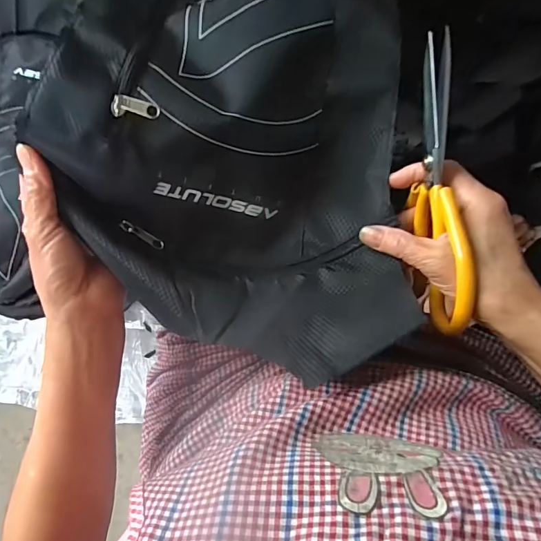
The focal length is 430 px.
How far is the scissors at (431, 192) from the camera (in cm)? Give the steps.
Opposite edges: (428, 30), (462, 333)
Real span parallel to the image plane ≈ 21.6 cm
Apparent span = sqrt((462 - 428)^2 + (333 - 30)^2) = 305 px
Distance from the camera = focal length * real span / apparent span = 430 * 21.6 / 305 = 30.5 cm
